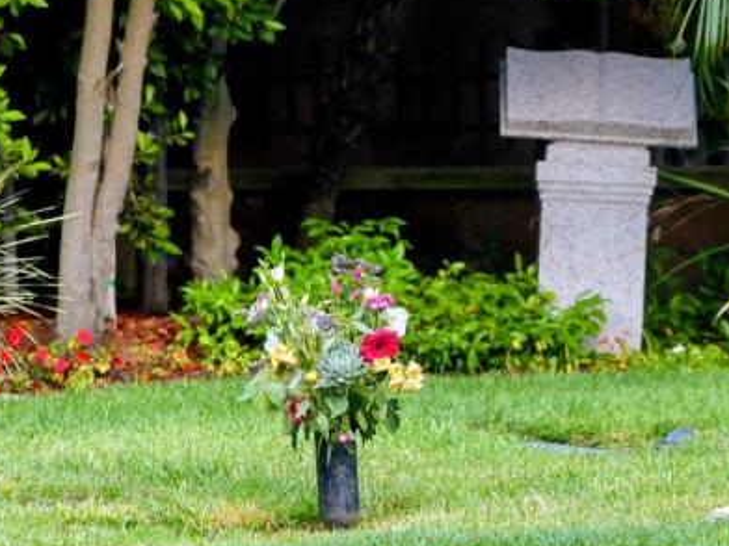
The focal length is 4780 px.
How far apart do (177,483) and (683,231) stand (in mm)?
12764

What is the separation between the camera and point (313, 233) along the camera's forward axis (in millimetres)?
24605

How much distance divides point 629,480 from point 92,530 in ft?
8.33

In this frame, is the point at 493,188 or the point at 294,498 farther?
the point at 493,188

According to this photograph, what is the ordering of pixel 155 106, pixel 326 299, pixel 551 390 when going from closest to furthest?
1. pixel 326 299
2. pixel 551 390
3. pixel 155 106

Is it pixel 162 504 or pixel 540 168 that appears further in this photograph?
pixel 540 168

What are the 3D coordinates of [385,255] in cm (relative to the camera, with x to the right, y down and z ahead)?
(11, -9, 2355)

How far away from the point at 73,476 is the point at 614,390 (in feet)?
17.4

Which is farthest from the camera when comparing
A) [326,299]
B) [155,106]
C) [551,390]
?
[155,106]

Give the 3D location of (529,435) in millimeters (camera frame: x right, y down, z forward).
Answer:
(618, 611, 17962)

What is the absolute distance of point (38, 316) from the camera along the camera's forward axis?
23.5 m

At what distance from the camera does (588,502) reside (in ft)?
47.6

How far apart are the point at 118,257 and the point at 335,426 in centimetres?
1298

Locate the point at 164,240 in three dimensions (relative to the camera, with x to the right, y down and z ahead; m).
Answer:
(-1.02, -0.17, 24.46)

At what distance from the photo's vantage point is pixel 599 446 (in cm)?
1766

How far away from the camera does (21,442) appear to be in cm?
1660

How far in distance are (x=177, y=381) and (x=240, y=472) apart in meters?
5.72

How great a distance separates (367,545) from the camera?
40.3 ft

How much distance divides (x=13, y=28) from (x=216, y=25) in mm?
1566

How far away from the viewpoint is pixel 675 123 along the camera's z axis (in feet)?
80.5

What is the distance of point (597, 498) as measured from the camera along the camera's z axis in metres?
14.6

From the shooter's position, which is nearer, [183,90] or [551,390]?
[551,390]

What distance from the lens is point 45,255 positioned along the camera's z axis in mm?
24506
